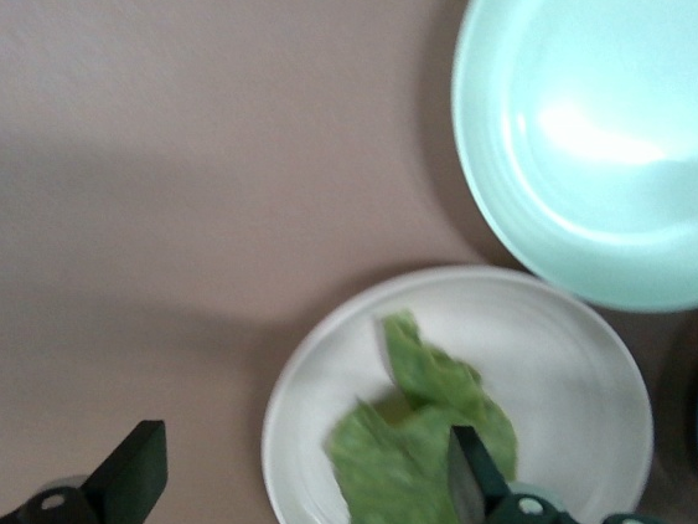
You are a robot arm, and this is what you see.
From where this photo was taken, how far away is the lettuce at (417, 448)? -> 24.6 cm.
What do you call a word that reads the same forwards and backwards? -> A palindrome
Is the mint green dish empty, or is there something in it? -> The part of the mint green dish that is in view looks empty.
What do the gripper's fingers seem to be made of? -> Black plastic
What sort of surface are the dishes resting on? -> A plain, brownish-beige flat surface
